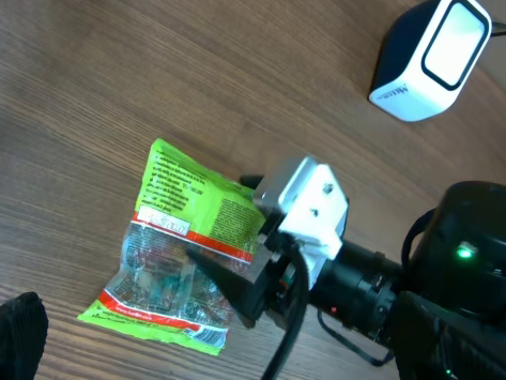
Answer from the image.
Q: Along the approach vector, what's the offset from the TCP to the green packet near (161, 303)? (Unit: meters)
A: Approx. 0.145 m.
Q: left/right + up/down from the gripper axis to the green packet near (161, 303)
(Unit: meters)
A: Left by 0.048 m, then down by 0.139 m.
